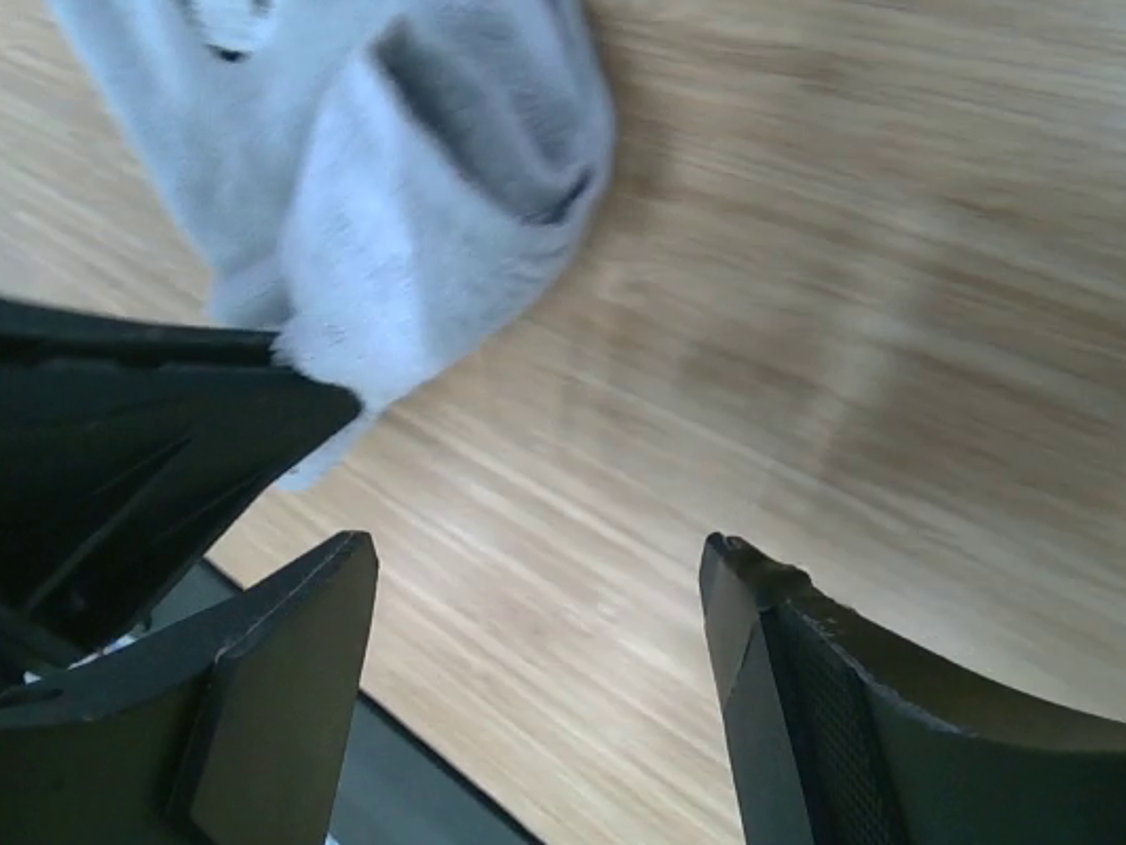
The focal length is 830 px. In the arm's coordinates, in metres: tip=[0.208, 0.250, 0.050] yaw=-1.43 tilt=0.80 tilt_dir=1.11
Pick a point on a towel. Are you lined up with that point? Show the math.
Towel: pixel (370, 125)
Spot straight below the gripper: (655, 475)
Offset right in the image ≈ -0.037 m
Offset up in the image ≈ 0.070 m
Image right, in the arm's axes = (cos(yaw), sin(yaw)) = (cos(-1.43), sin(-1.43)) = (0.140, -0.990)
Image up, in the arm's axes = (-sin(yaw), cos(yaw)) = (0.990, 0.140)
Move = offset right * image right + offset up * image up = -0.037 * (0.140, -0.990) + 0.070 * (0.990, 0.140) = (0.064, 0.046) m
New position = tip + move = (0.208, 0.250) + (0.064, 0.046) = (0.272, 0.296) m
Distance to move = sqrt(0.064^2 + 0.046^2) = 0.079 m
Lined up (within 0.02 m)? 0.079 >= 0.02, so no
